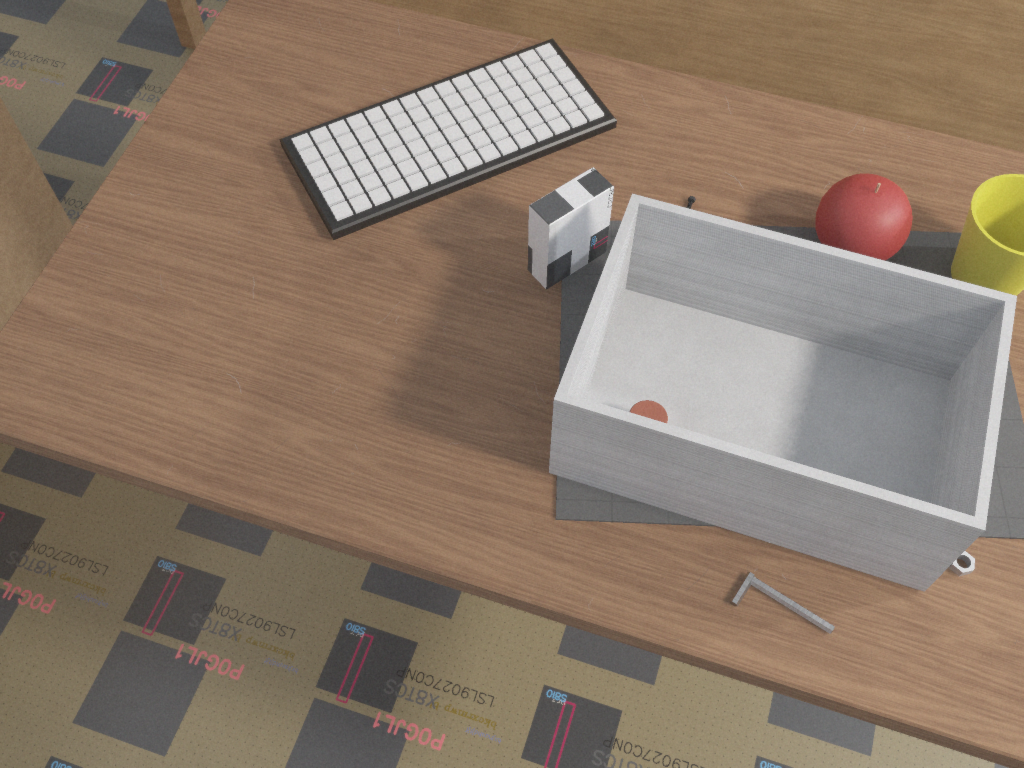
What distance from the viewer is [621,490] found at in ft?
2.75

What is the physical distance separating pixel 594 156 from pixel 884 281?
32.7 centimetres

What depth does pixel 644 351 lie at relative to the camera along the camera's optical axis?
910mm

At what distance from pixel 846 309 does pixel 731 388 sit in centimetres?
11.2

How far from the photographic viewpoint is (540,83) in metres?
1.06

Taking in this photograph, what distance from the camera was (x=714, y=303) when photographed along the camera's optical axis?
3.008ft

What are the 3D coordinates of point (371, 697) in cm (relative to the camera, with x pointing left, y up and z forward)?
(19.2, -42.9, 145.4)

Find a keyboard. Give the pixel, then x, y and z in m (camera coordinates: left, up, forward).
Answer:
(444, 137), at (0.065, 0.237, 1.023)

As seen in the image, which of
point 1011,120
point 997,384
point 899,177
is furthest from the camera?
point 1011,120

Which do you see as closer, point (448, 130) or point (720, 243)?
point (720, 243)

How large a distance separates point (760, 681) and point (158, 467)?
50.0 cm

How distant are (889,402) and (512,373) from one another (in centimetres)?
31.6

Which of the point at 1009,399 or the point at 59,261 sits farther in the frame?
the point at 59,261

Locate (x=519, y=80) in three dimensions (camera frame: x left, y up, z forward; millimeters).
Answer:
(-7, 302, 1058)

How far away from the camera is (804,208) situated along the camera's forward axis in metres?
1.00

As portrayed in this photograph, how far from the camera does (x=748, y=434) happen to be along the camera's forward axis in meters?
0.87

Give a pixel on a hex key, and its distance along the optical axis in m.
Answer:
[779,598], 0.799 m

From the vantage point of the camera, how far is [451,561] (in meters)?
0.82

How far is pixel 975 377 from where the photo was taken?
0.81 meters
